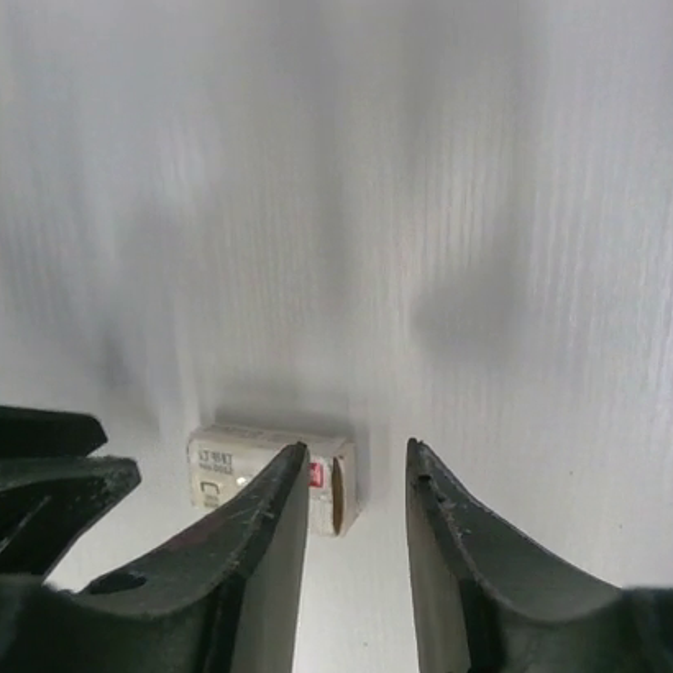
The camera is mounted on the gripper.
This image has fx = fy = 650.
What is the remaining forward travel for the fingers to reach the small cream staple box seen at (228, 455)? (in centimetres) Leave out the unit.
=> 3.8
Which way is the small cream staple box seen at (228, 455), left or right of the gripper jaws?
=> left
